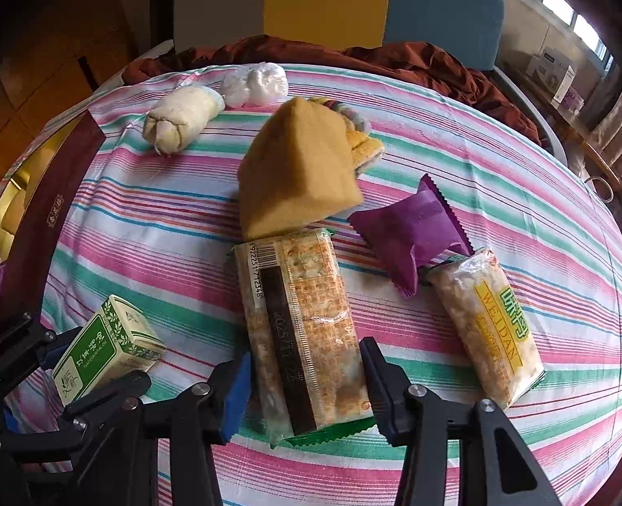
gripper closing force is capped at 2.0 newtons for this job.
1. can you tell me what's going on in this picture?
black gripper jaws reach over a table covered with a cloth, where snack packets, a small green and white box, a tan block and a few soft items are laid out.
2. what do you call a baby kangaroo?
a baby kangaroo is called a joey.
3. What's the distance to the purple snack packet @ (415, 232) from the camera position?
The depth of the purple snack packet @ (415, 232) is 12 centimetres.
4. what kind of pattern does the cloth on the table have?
it has stripes in pink, green, blue and white.
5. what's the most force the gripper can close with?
it's capped at 2.0 newtons.
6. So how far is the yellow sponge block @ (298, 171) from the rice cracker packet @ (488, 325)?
The segment joining the yellow sponge block @ (298, 171) and the rice cracker packet @ (488, 325) has a length of 12 centimetres.
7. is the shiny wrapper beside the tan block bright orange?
no, that wrapper is purple.
